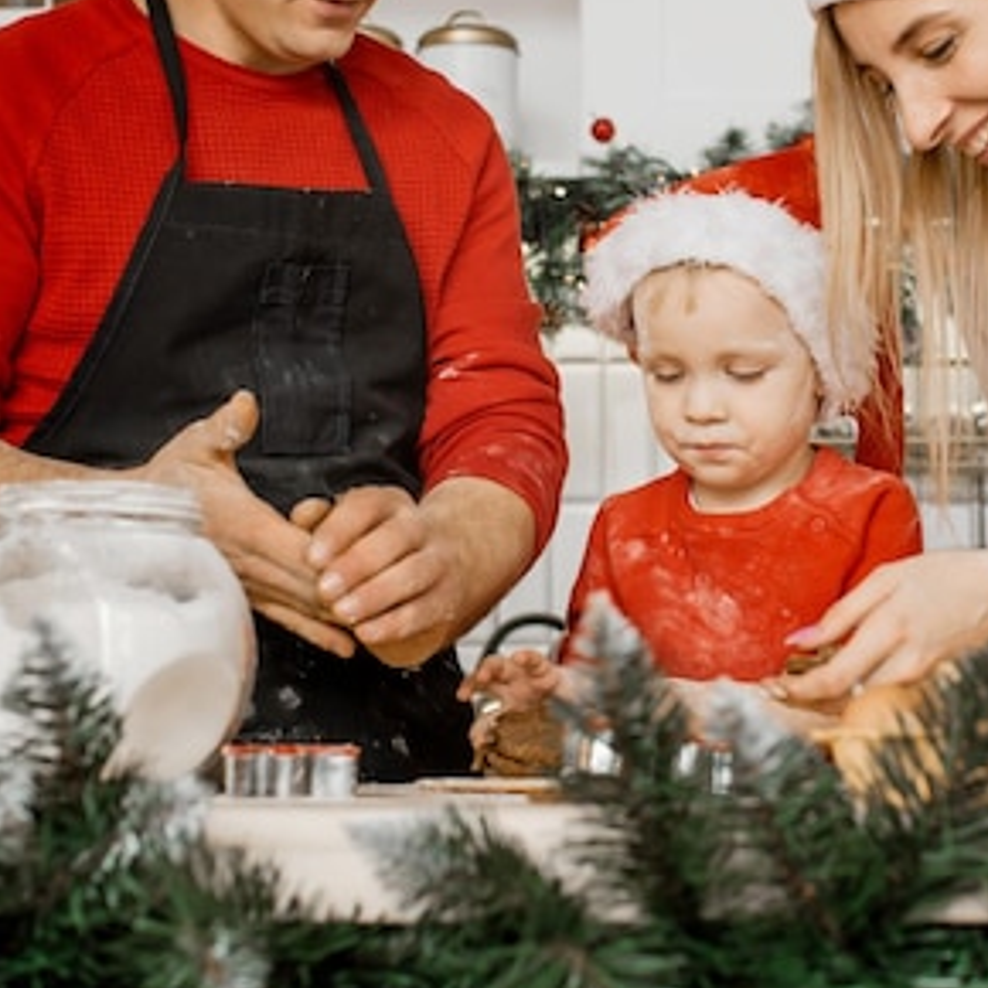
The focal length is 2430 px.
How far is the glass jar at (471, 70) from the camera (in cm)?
321.5
